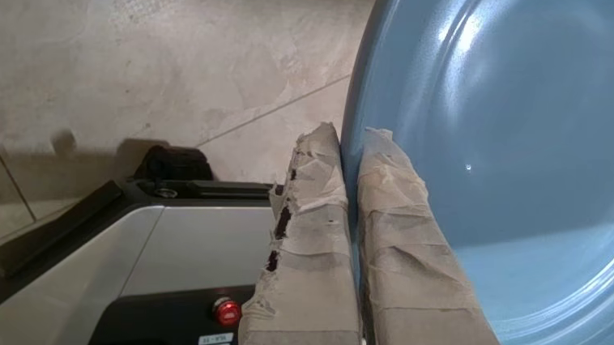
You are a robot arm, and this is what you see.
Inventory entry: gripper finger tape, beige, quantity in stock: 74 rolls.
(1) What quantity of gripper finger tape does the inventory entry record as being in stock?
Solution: 74 rolls
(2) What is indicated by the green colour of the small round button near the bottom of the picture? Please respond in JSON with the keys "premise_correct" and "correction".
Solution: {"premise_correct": false, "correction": "The small round button near the bottom of the picture is red, not green."}
(3) How far is the point at (74, 283) from the plate located at (594, 122)? Use cm. A rough figure will do. Digits only.
Solution: 42
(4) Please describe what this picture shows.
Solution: The picture shows two gripper fingers wrapped in worn, beige tape at the rim of a glossy blue dish, with a grey and black piece of equipment bearing a red button at the lower left and a beige tiled floor beneath.
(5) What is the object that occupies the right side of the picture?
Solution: A glossy blue dish
